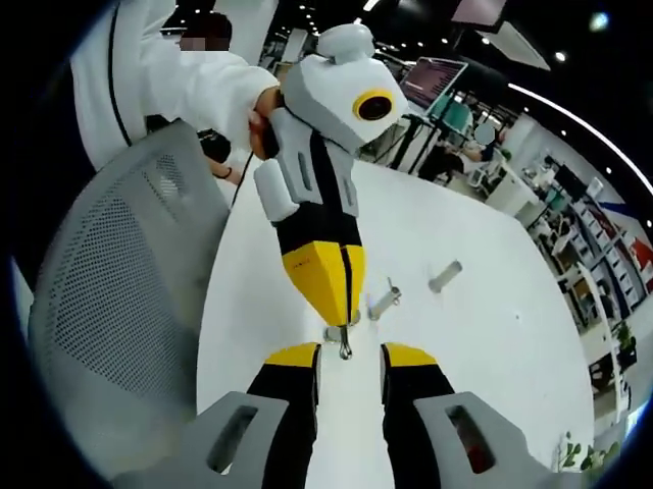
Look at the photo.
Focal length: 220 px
Query: how far is the spot at (230, 386) from the spot at (292, 366) in real life
Measure in centimeters. Answer in JSON.
Result: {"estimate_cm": 15.3}
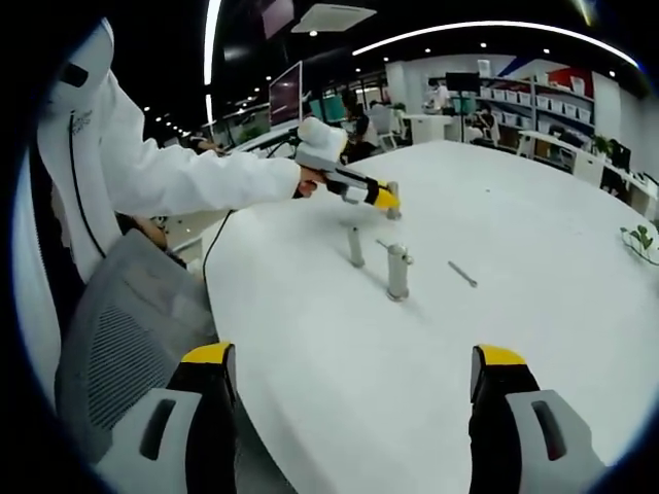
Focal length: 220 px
Query: how far is the spot at (217, 258) from the spot at (449, 122) in real life
Measure in centimeters. Answer in JSON.
Result: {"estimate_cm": 404.2}
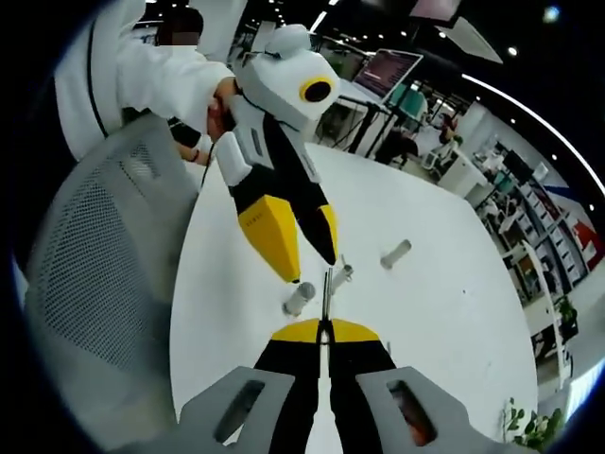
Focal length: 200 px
Query: how far is the spot at (155, 171) from the spot at (371, 297) in real life
Measure in centimeters. Answer in JSON.
Result: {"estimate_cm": 37.1}
